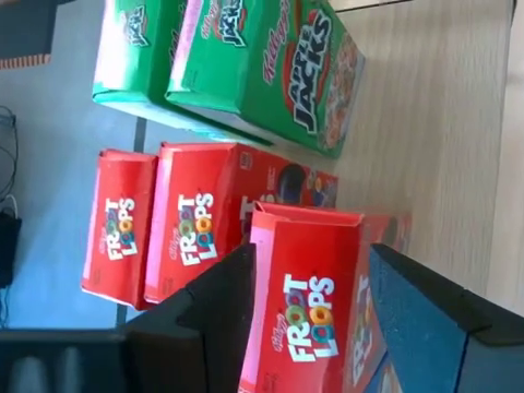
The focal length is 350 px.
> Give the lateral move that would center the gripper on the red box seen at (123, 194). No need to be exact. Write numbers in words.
eight centimetres left
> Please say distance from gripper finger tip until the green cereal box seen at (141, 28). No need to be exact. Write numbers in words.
thirteen centimetres
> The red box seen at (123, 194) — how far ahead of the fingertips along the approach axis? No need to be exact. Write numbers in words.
five centimetres
